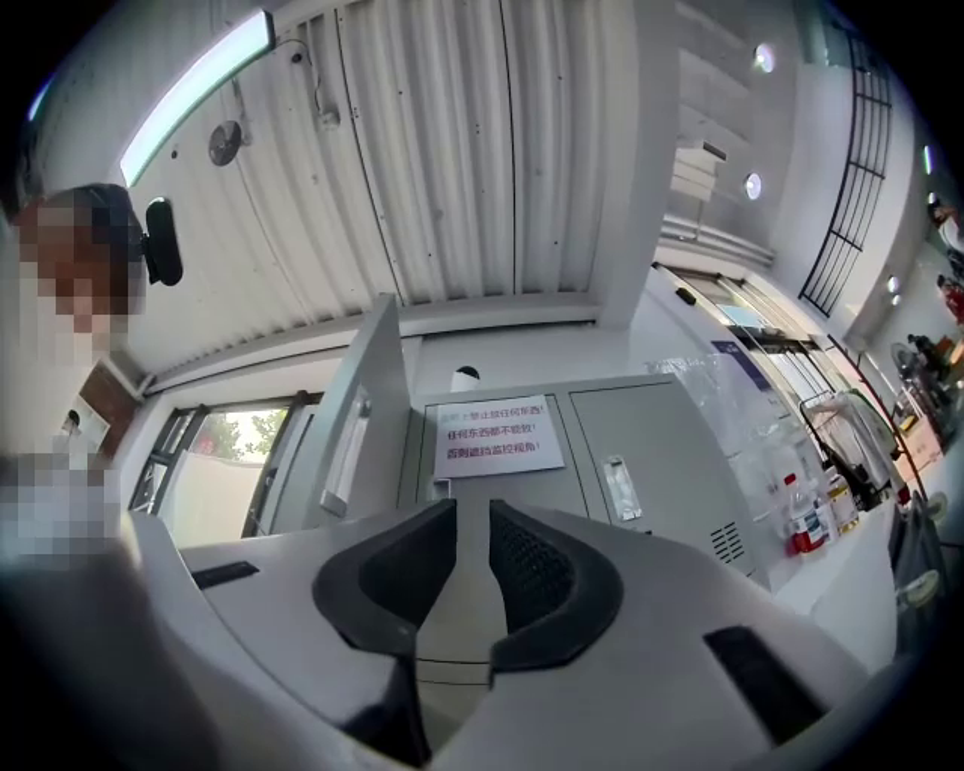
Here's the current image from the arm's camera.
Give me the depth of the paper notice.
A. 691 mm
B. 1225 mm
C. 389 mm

C.

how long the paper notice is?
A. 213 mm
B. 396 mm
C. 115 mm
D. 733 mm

A.

